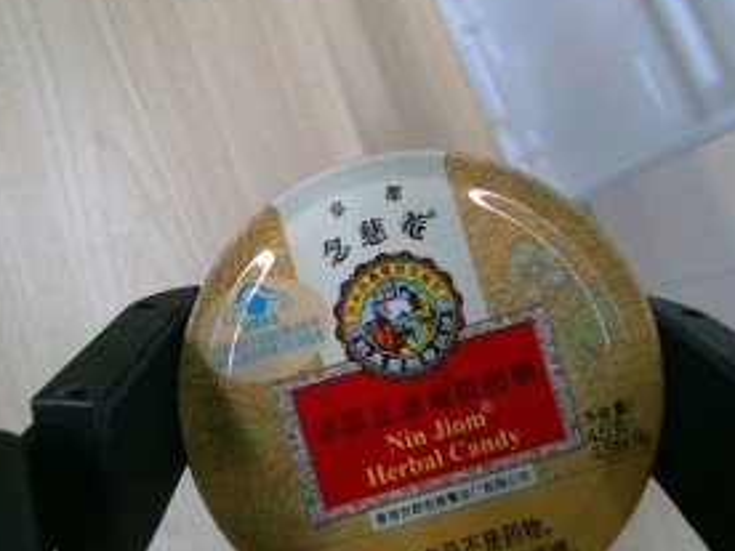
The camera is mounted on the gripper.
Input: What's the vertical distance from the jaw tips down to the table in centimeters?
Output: 7.0 centimetres
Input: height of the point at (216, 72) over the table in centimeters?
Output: 0.0 centimetres
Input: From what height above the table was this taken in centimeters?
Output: 18.2 centimetres
